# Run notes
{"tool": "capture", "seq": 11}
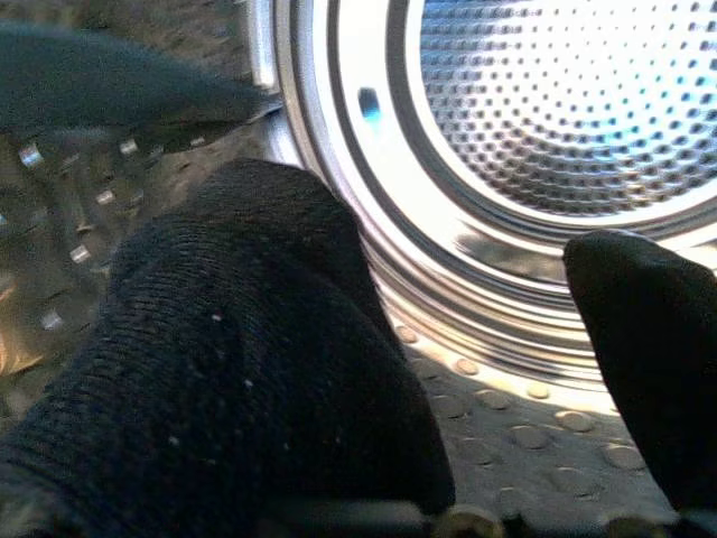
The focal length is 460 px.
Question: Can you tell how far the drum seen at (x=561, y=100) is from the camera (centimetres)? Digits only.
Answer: 41.0

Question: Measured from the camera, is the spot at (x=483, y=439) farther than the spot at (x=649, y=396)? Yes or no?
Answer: Yes

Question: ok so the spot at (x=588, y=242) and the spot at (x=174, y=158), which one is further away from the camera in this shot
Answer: spot at (x=174, y=158)

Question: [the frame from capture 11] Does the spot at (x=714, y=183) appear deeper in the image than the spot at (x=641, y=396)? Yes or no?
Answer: Yes

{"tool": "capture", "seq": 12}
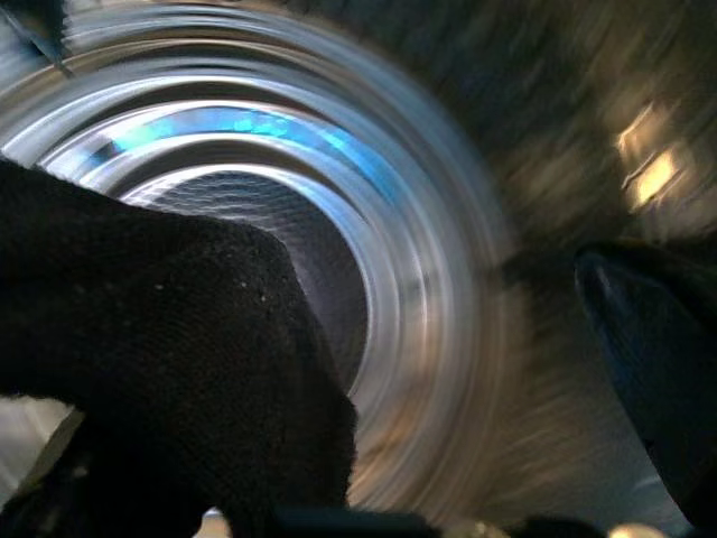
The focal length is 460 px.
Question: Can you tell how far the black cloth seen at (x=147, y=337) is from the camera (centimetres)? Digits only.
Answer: 5.4

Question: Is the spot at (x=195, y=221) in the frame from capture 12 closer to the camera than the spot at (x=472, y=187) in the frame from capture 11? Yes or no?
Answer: Yes

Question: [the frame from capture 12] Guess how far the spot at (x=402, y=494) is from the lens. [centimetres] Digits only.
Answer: 45.5

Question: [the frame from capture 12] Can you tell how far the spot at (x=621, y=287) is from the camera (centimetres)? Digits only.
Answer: 8.3

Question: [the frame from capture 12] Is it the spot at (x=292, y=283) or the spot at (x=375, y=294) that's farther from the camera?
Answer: spot at (x=375, y=294)

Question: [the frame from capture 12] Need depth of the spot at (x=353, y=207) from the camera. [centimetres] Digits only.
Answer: 50.8

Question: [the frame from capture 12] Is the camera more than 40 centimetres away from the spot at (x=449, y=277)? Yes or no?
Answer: Yes

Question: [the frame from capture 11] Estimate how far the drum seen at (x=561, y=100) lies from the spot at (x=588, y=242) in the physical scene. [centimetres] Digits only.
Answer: 36.7

